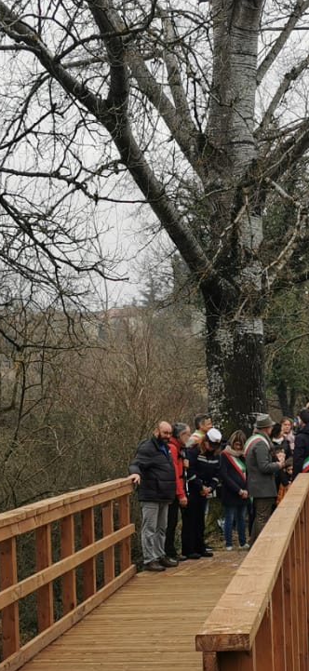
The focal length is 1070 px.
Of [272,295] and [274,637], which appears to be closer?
[274,637]

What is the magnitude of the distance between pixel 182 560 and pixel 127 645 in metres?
4.62

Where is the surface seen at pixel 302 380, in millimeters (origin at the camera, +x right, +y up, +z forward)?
(5482, -1652, 39919)

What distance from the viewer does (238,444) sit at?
12.5 meters

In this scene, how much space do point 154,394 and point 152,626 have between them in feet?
31.6

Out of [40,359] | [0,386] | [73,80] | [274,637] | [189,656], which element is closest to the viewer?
[274,637]

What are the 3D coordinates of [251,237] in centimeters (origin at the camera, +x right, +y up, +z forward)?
(114, 112, 1277)

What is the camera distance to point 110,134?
10.4 m

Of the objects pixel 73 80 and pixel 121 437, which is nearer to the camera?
pixel 73 80

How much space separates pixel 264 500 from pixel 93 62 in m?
5.19

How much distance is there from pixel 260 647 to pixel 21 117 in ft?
21.0

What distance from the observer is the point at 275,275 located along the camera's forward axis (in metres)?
12.0

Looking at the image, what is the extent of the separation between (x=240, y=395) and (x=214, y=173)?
2.59m

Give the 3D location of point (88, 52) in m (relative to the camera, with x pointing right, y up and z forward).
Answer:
(-0.50, 2.18, 8.85)

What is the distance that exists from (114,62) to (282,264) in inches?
129

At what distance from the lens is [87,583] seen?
31.2 feet

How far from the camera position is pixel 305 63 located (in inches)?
485

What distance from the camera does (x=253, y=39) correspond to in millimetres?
12905

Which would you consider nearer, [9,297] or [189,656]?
[189,656]

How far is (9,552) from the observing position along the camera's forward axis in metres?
6.85

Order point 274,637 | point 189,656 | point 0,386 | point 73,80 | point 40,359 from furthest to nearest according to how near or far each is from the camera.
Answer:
point 0,386
point 40,359
point 73,80
point 189,656
point 274,637

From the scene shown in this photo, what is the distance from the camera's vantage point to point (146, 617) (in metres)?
8.61

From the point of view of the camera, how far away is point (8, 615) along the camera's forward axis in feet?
22.7
